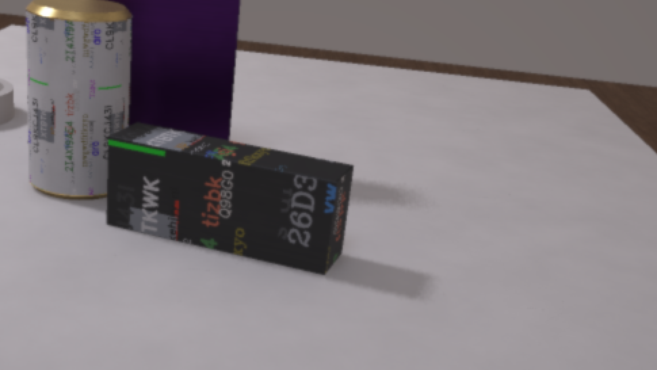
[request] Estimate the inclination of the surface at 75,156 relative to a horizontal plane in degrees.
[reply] 90
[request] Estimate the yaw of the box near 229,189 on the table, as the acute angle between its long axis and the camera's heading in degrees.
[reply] 76
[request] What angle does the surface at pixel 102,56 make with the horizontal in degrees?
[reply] 90
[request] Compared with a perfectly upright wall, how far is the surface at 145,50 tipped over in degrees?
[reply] 0
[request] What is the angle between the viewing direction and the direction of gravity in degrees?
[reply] 72
